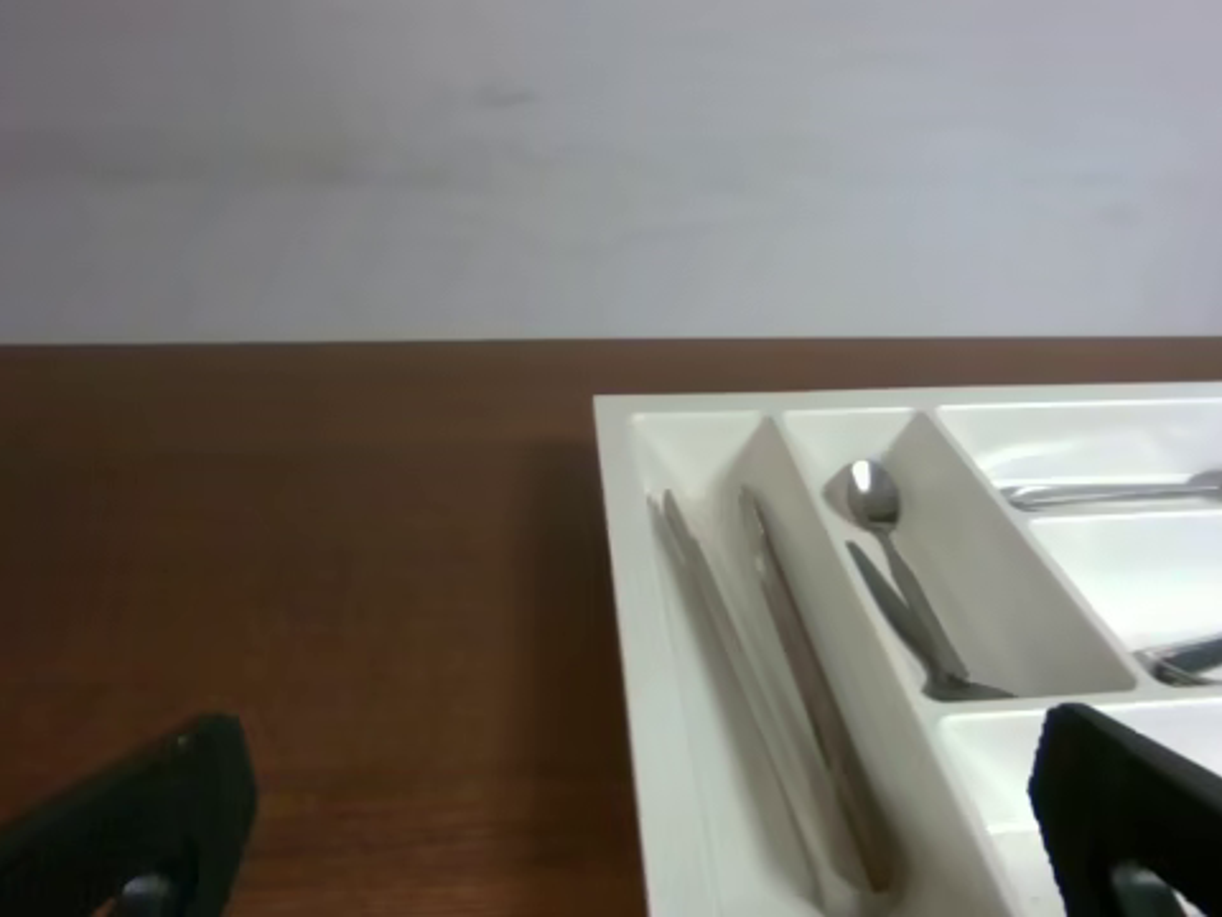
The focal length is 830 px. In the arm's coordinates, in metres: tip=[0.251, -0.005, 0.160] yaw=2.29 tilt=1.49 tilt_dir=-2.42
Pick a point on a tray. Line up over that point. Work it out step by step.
Tray: at (1062, 587)
Where the gripper would land: below the image
Error right in the image ≈ 0.165 m
Error up in the image ≈ 0.187 m
Image right, in the arm's axes = (cos(yaw), sin(yaw)) = (cos(2.29), sin(2.29)) = (-0.659, 0.752)
Image up, in the arm's axes = (-sin(yaw), cos(yaw)) = (-0.752, -0.659)
Move = error right · image right + error up · image up = 0.165 · (-0.659, 0.752) + 0.187 · (-0.752, -0.659) = (-0.249, 0.001) m
Target = tip + move = (0.251, -0.005) + (-0.249, 0.001) = (0.002, -0.004) m
Length of the move = √((-0.249)² + 0.001²) = 0.249 m
Lined up to begin with (within 0.02 m)? 0.249 ≥ 0.02, so no
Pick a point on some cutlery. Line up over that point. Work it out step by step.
Cutlery: at (869, 487)
Where the gripper would land: below the image
Error right in the image ≈ 0.126 m
Error up in the image ≈ 0.319 m
Image right, in the arm's axes = (cos(yaw), sin(yaw)) = (cos(2.29), sin(2.29)) = (-0.659, 0.752)
Image up, in the arm's axes = (-sin(yaw), cos(yaw)) = (-0.752, -0.659)
Move = error right · image right + error up · image up = 0.126 · (-0.659, 0.752) + 0.319 · (-0.752, -0.659) = (-0.323, -0.115) m
Target = tip + move = (0.251, -0.005) + (-0.323, -0.115) = (-0.072, -0.120) m
Length of the move = √((-0.323)² + (-0.115)²) = 0.343 m
Lined up to begin with (within 0.02 m)? 0.343 ≥ 0.02, so no
